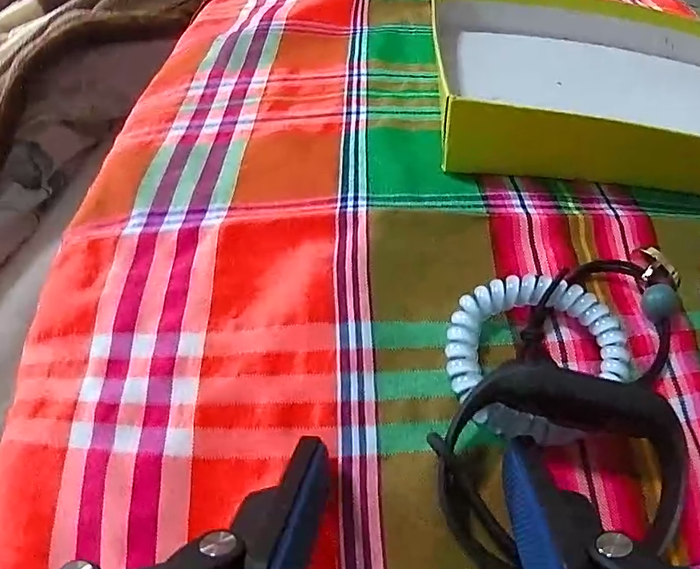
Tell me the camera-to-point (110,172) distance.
8 inches

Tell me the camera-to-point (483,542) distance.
4 inches

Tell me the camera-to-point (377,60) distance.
10 inches

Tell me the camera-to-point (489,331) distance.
6 inches

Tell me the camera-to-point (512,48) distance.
10 inches

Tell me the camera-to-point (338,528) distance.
4 inches

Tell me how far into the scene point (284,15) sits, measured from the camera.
11 inches

